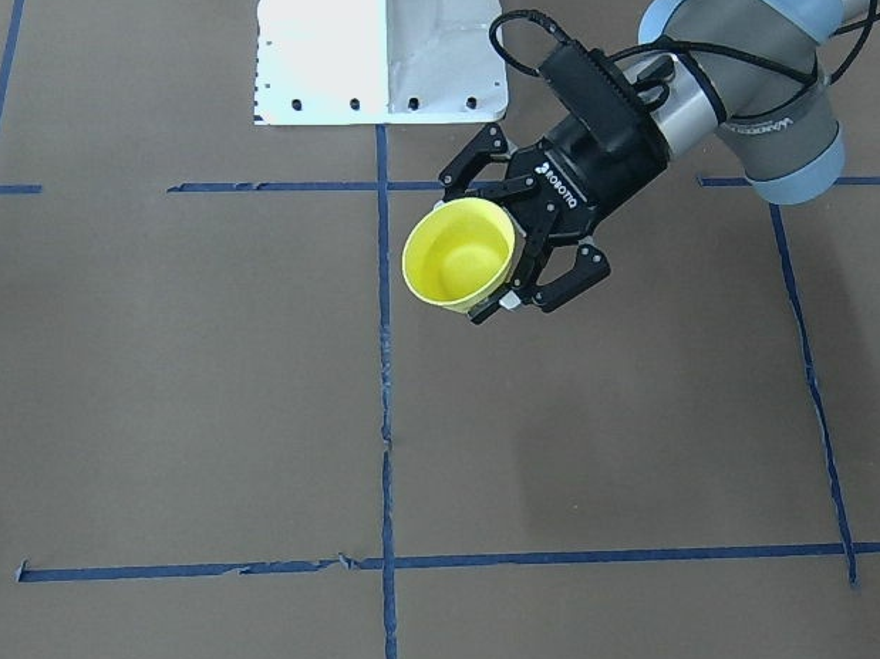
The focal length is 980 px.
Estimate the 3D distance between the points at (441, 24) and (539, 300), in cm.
50.5
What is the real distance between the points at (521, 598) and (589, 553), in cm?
7.3
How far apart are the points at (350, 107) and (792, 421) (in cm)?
54.6
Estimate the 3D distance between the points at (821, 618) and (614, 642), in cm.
18.0
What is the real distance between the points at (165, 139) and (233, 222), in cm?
13.1
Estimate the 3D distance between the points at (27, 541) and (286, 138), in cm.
47.9
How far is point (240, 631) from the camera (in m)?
0.81
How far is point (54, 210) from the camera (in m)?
0.97
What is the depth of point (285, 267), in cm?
95.5
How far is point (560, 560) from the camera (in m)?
0.84
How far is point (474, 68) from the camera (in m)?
1.05
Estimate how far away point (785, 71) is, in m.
0.67
